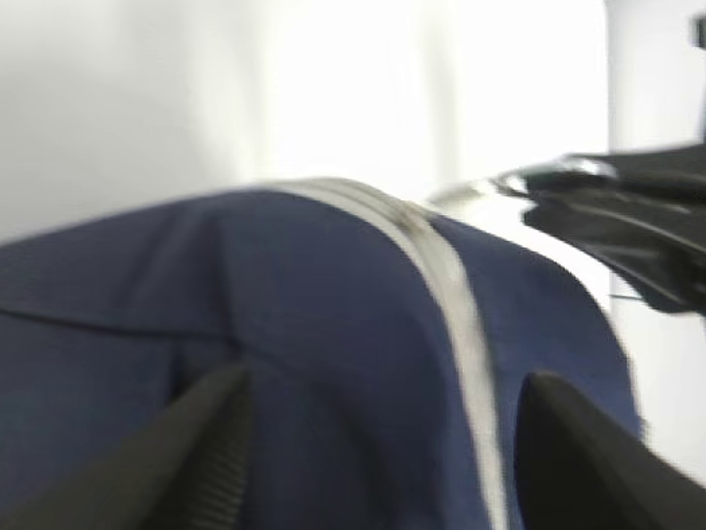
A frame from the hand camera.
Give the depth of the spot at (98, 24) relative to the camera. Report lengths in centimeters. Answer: 23.5cm.
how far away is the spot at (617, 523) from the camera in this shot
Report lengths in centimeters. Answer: 8.3cm.
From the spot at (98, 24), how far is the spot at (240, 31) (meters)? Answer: 0.066m.
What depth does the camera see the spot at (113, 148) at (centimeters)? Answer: 24.2cm.
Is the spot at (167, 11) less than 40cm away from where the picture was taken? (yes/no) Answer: Yes.
